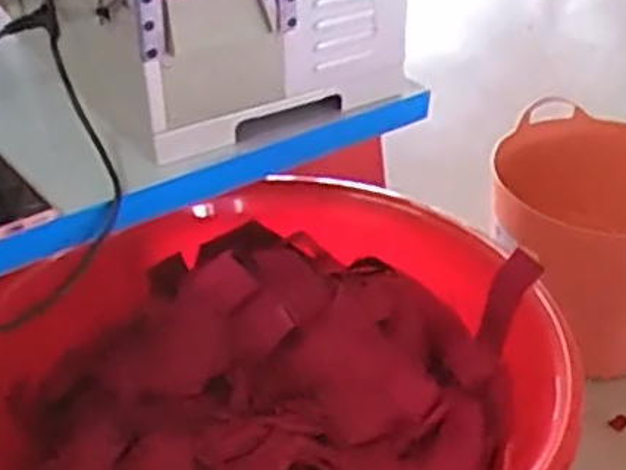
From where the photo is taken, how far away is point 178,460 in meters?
0.78

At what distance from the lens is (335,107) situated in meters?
0.94

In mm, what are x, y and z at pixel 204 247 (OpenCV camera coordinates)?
(-115, 13, 975)

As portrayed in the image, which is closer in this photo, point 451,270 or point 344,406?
point 344,406

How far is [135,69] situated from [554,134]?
42.15 inches

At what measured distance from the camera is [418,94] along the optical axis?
3.222ft

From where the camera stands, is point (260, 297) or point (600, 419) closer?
point (260, 297)

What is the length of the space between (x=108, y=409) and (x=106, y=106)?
0.30 meters

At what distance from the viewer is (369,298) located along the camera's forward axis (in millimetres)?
874

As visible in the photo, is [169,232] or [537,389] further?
[169,232]

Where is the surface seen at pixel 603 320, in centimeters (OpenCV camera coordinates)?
(49.8, 14.8, 148.9)

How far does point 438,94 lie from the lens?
2076mm

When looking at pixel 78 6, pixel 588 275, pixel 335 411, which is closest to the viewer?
pixel 335 411

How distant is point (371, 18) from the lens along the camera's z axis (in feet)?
2.98

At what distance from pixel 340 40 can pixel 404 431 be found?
392 mm

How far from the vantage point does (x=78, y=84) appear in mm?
945

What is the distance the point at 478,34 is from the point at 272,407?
217.0 centimetres

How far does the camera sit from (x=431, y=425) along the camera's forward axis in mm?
810

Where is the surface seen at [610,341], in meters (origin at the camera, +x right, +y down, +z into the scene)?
(0.520, 0.187, 1.513)

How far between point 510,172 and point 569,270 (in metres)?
0.29

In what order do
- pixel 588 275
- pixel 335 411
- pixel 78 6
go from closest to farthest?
pixel 335 411, pixel 78 6, pixel 588 275

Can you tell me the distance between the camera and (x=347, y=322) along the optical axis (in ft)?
2.79

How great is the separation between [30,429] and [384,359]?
0.32 m
